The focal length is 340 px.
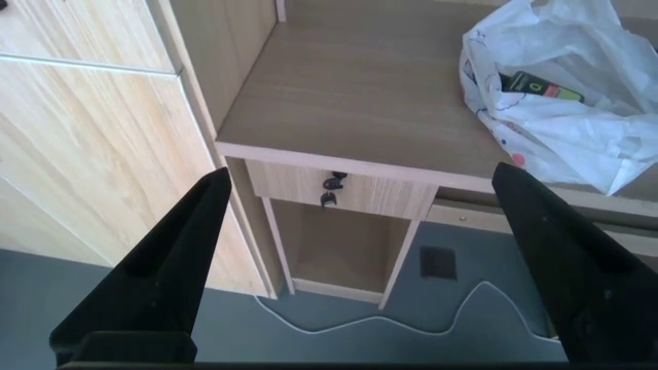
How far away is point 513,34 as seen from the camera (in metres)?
0.554

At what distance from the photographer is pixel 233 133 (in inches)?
19.12

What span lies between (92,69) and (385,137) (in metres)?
0.375

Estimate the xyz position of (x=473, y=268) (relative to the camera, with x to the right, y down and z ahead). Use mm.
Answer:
(471, 244, 1123)

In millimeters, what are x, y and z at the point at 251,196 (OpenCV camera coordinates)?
(-147, 5, 640)

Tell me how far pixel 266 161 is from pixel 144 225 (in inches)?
14.87

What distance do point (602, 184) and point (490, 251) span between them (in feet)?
2.650

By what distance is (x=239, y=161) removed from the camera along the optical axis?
1.821 ft

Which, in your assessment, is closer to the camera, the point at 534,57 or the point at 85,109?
the point at 85,109

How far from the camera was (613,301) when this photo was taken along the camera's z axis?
0.248 ft

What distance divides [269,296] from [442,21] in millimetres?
837

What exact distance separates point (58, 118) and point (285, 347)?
786 millimetres

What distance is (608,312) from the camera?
3.02 inches

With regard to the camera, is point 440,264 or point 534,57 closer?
point 534,57

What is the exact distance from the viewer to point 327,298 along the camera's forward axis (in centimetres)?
106.2

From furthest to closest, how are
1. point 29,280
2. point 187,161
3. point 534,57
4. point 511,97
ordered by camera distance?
point 29,280 → point 534,57 → point 187,161 → point 511,97

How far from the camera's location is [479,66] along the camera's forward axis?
0.482 m

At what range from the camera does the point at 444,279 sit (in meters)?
1.102

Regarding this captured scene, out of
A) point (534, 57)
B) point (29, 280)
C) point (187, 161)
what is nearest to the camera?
point (187, 161)

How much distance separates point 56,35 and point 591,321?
0.502 metres

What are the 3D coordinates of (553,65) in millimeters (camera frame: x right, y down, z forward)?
(375, -217, 570)

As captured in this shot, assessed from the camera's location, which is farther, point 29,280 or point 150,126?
point 29,280

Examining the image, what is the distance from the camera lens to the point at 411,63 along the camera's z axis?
0.593 meters
